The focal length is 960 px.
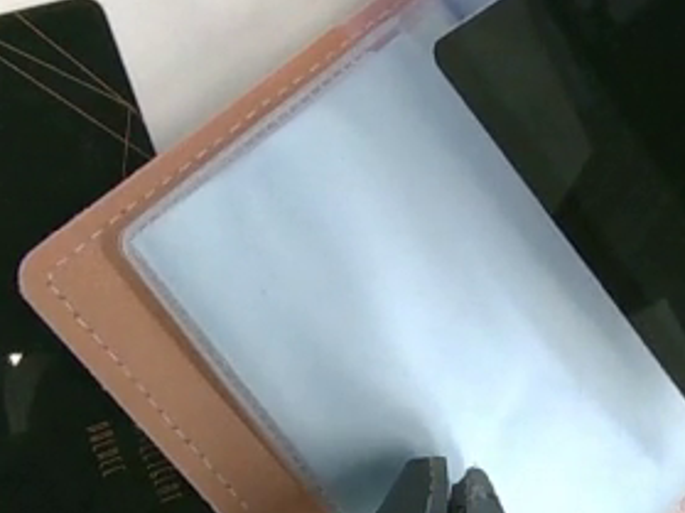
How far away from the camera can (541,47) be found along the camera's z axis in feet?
0.428

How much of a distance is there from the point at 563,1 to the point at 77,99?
0.069 meters

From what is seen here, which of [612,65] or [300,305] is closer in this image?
[612,65]

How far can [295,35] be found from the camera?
0.151 m

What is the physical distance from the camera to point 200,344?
0.141m

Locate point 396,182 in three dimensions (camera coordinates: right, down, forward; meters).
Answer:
(0.009, -0.011, 0.150)

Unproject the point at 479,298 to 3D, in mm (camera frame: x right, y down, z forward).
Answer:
(22, 7, 152)

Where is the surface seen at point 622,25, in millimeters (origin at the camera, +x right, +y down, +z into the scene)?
(34, -28, 118)

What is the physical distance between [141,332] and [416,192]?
0.046 metres

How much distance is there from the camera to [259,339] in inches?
5.63

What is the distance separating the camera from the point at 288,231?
0.476 feet

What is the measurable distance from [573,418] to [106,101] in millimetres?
87

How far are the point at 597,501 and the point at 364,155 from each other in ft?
0.227

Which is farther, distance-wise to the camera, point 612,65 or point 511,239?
point 511,239

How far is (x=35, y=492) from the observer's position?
0.138 m

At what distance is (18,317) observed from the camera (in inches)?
5.47

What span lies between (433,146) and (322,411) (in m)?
0.044

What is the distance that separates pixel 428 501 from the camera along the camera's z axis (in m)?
0.122

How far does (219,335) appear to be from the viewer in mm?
141

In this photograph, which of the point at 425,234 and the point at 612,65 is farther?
the point at 425,234

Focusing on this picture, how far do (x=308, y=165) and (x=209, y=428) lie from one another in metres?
0.041
